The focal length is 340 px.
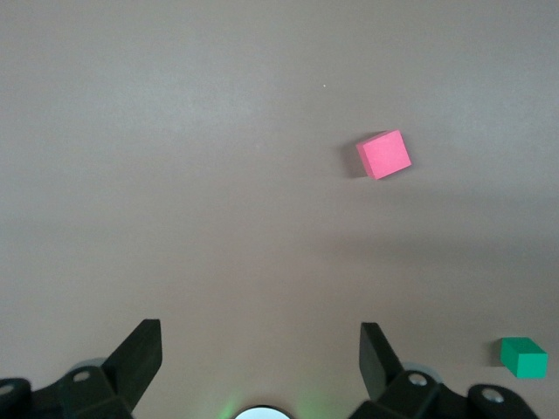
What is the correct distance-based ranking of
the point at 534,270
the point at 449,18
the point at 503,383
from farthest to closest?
the point at 503,383 > the point at 534,270 > the point at 449,18

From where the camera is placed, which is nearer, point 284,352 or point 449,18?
point 449,18

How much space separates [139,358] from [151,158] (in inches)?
20.88

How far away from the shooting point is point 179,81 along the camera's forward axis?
574mm

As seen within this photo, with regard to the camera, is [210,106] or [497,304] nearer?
[210,106]

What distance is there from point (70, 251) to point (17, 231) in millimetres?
107

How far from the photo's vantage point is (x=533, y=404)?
0.664m

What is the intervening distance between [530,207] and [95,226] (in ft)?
2.589

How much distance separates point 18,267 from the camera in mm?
661

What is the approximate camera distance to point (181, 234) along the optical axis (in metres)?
0.630

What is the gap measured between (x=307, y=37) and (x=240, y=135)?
0.635ft

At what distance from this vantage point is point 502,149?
0.569 meters

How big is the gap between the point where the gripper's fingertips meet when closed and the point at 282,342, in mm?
536

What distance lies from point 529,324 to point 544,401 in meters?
0.169

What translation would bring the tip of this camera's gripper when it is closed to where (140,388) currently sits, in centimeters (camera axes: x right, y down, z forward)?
(-4.4, 0.5, -3.7)

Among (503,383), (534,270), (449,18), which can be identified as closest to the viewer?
(449,18)

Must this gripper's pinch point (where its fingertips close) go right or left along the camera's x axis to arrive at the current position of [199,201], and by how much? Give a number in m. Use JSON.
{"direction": "left", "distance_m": 0.140}

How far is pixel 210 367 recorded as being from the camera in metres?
0.684

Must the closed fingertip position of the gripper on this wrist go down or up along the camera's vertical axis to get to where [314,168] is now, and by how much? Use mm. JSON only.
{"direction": "up", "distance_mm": 141}

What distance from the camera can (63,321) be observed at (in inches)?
26.79

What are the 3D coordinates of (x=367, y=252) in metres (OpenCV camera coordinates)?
(0.155, 0.072, 0.618)

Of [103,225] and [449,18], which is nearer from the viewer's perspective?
[449,18]

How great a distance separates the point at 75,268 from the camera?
655 millimetres

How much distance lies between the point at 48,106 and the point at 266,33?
40.5 centimetres

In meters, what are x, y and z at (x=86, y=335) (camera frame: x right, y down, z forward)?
(-0.400, 0.250, 0.684)

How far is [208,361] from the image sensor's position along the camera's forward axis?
0.682 meters

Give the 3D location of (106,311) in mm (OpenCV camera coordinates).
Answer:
(-351, 196, 671)
